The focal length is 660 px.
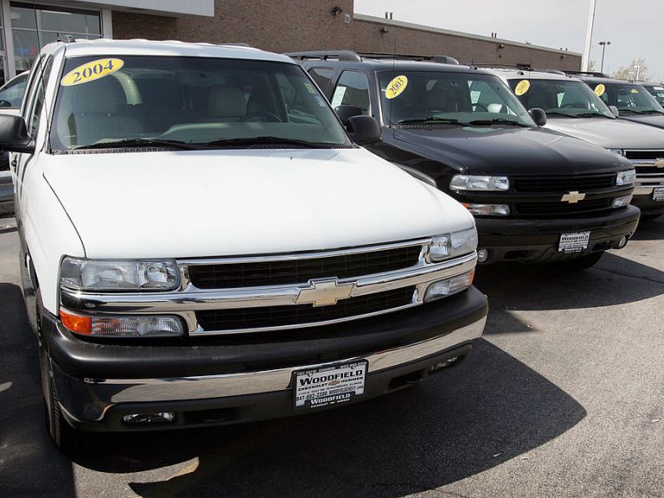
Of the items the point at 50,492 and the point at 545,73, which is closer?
the point at 50,492

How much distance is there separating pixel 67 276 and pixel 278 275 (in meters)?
0.83

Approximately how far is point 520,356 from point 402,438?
1.44 m

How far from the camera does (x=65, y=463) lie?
3.14m

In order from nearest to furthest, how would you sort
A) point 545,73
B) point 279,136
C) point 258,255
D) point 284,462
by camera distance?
point 258,255 → point 284,462 → point 279,136 → point 545,73

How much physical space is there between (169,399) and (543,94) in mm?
8216

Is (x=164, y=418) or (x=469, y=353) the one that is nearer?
(x=164, y=418)

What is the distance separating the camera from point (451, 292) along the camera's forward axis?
3.30 m

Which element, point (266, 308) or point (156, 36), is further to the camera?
point (156, 36)

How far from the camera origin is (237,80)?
437cm

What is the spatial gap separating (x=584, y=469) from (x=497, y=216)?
2605 millimetres

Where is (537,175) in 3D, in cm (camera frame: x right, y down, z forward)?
(173, -62, 547)

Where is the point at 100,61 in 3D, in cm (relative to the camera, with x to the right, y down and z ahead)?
(-142, -115, 407)

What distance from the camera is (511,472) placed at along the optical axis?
314 cm

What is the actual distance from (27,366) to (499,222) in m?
3.63

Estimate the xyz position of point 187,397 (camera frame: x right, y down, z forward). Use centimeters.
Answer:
(-57, 59, 260)

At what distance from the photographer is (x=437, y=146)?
230 inches

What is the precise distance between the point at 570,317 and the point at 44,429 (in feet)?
13.0

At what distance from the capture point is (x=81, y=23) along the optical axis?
22198mm

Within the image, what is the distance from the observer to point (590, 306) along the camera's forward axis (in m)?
5.64

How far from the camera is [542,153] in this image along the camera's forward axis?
18.8 feet

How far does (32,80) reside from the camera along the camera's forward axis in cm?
522

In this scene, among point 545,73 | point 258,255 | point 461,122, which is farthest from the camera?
point 545,73
